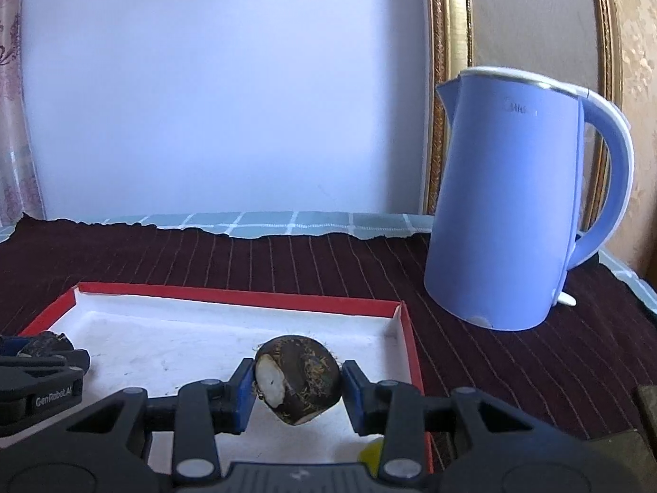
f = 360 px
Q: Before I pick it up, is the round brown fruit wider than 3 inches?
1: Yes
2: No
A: 2
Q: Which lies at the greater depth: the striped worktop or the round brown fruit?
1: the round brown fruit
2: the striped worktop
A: 2
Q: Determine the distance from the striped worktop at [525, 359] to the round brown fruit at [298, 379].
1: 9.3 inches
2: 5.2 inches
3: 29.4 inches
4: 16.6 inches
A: 1
